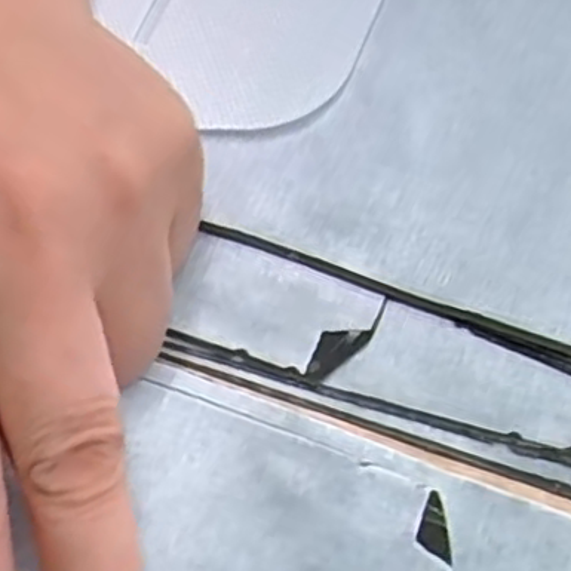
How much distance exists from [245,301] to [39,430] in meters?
0.064

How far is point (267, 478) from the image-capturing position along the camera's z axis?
0.626 ft

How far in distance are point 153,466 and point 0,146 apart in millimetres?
74

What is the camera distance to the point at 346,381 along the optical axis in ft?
0.662

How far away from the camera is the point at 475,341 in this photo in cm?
20.2

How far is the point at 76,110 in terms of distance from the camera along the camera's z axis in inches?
6.66

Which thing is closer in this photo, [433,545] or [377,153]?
[433,545]

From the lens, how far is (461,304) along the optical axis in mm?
204

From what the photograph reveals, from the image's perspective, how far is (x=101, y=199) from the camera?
0.547 ft

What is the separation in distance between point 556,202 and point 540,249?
0.013 meters

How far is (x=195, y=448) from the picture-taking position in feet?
0.638

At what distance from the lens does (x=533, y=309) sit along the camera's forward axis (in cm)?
20.1

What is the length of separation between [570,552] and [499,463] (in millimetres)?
23

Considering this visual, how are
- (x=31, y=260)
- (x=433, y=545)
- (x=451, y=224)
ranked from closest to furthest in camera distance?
1. (x=31, y=260)
2. (x=433, y=545)
3. (x=451, y=224)

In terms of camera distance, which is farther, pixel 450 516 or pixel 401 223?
pixel 401 223

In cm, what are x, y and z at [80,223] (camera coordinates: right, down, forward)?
(-3.6, -1.1, 16.3)

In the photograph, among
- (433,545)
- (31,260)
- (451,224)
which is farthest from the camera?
(451,224)

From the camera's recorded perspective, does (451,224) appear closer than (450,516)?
No

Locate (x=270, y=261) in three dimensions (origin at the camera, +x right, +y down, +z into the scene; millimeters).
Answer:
(-3, -5, 211)

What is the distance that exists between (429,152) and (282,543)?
0.097 meters

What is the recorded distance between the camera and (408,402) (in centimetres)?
19.9

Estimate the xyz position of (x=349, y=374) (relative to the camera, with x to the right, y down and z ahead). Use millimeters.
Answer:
(14, 20, 202)

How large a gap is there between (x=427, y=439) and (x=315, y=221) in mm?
56
